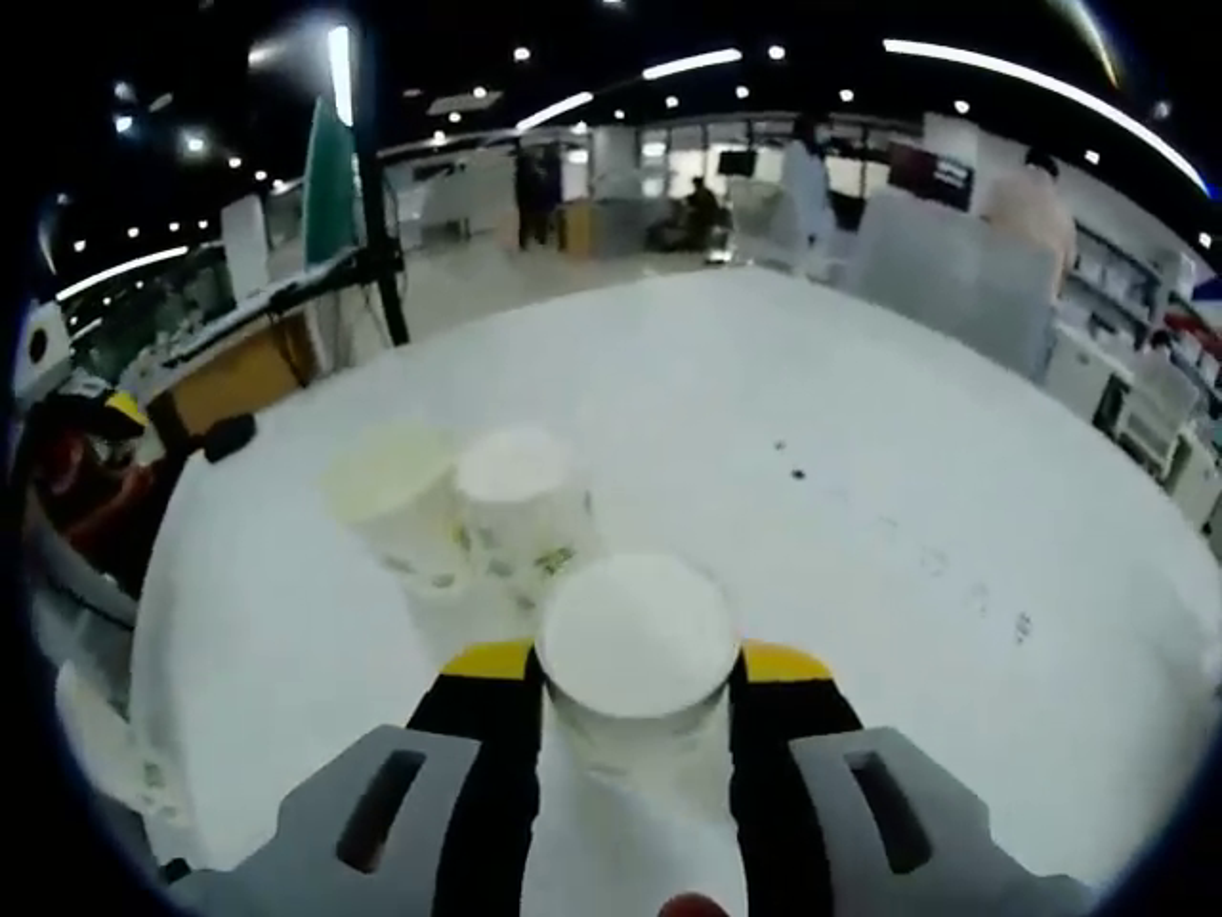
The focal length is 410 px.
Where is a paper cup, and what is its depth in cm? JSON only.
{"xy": [527, 514], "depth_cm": 14.6}
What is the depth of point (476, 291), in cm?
374.2
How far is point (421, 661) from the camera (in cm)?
16.7
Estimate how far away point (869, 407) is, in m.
0.352
